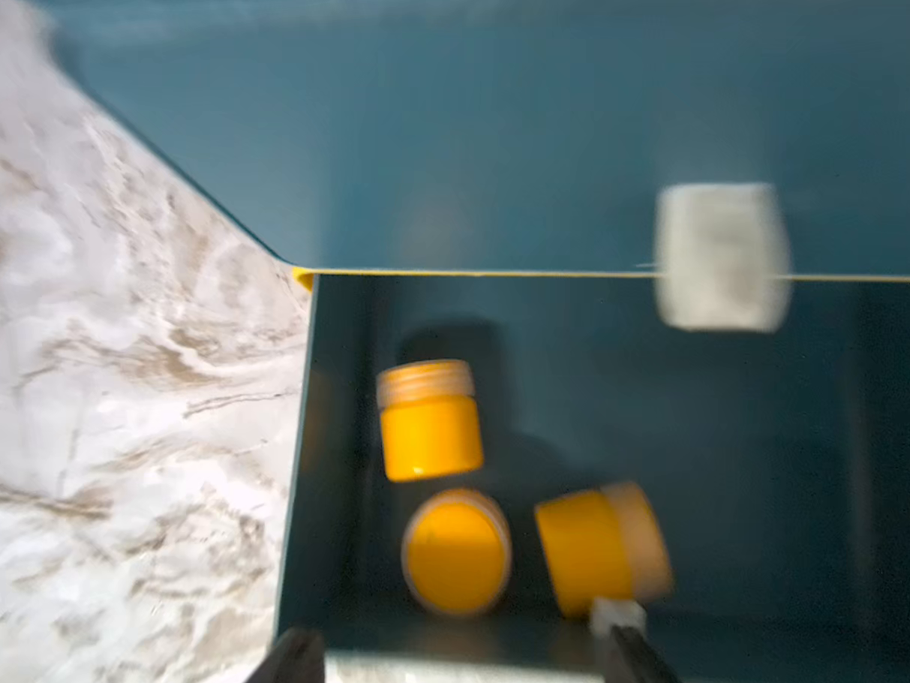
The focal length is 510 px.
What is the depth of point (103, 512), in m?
0.20
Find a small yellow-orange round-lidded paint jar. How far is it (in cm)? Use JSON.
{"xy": [426, 392], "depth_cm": 16.4}
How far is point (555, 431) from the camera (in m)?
0.19
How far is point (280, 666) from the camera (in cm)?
8.2
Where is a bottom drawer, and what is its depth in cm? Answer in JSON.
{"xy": [816, 449], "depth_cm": 18.3}
